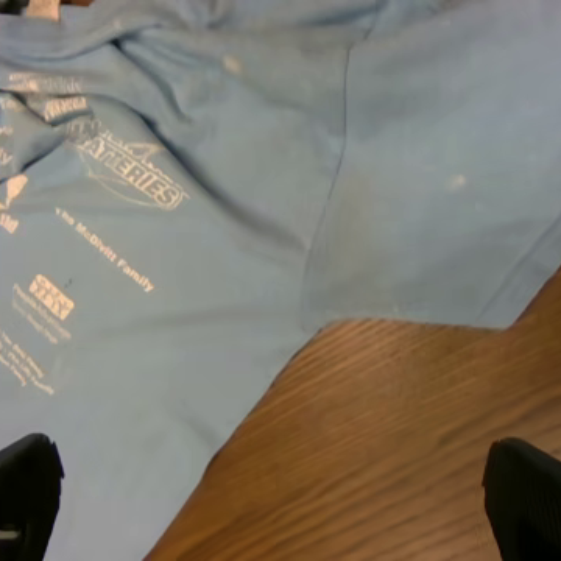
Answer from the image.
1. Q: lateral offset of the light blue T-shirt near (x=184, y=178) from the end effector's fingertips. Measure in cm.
Left: 5.9 cm
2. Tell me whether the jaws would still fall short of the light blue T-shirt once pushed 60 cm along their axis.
No
